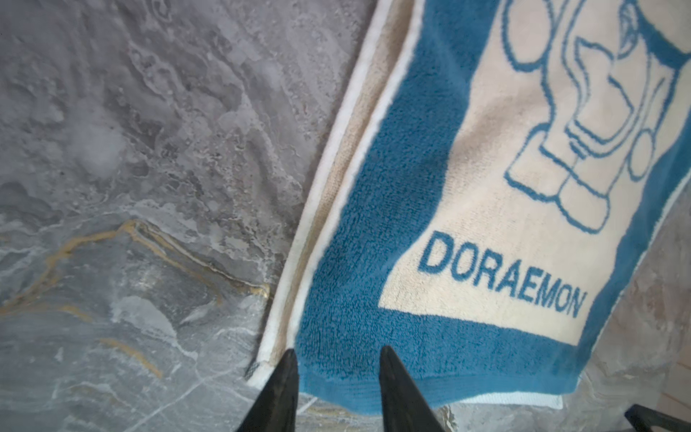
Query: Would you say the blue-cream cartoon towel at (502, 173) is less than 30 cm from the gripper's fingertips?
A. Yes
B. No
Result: A. Yes
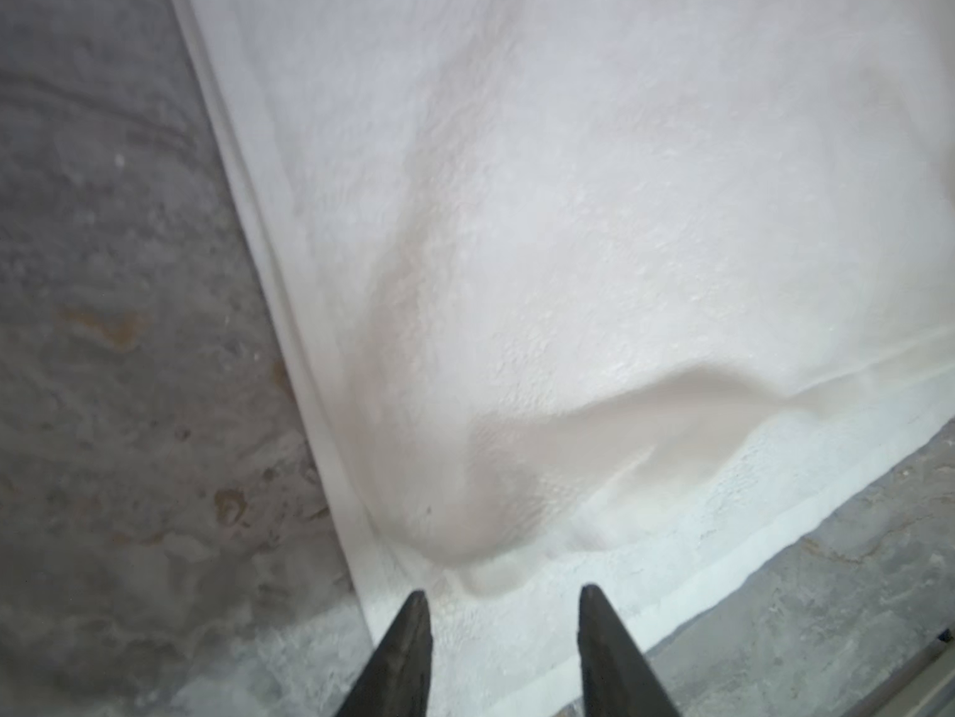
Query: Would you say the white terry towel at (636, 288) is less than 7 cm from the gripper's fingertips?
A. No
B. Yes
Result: A. No
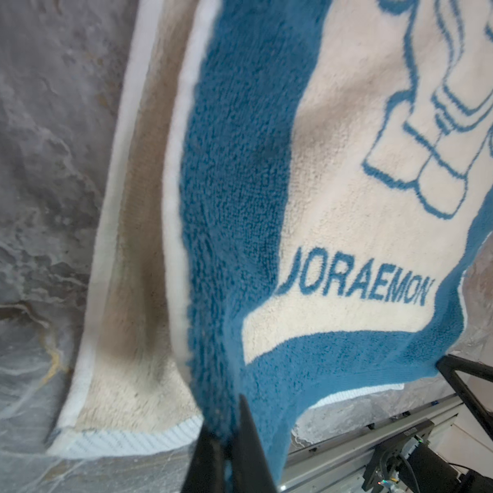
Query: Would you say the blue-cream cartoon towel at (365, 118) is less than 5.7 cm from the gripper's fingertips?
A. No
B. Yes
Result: A. No
